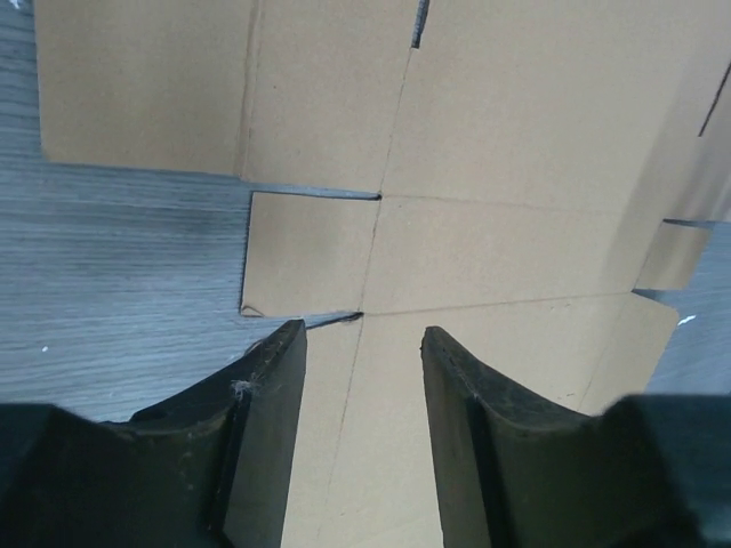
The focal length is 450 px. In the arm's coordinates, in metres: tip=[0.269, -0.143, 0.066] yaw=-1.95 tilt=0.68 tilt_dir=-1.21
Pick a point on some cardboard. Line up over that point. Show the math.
Cardboard: pixel (308, 250)
Going straight down, the gripper lands at: (294, 266)
Error right in the image ≈ 0.006 m
Error up in the image ≈ 0.006 m
Image right, in the arm's axes = (cos(yaw), sin(yaw)) = (cos(-1.95), sin(-1.95)) = (-0.370, -0.929)
Image up, in the arm's axes = (-sin(yaw), cos(yaw)) = (0.929, -0.370)
Move = error right × image right + error up × image up = 0.006 × (-0.370, -0.929) + 0.006 × (0.929, -0.370) = (0.003, -0.008) m
Goal = tip + move = (0.269, -0.143) + (0.003, -0.008) = (0.272, -0.151) m
Distance to move = √(0.003² + (-0.008)²) = 0.009 m
Lined up before moving (within 0.02 m)? 0.009 < 0.02, so yes
